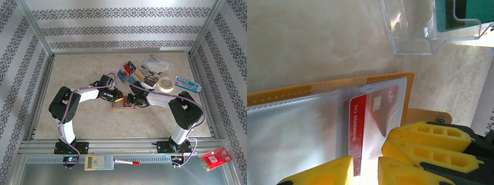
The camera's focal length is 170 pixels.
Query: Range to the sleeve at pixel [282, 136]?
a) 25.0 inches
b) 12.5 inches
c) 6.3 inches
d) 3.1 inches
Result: d
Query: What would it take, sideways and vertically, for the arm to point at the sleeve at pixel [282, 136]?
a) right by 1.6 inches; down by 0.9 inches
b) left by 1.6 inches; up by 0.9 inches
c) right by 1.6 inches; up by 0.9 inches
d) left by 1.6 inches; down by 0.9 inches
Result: b
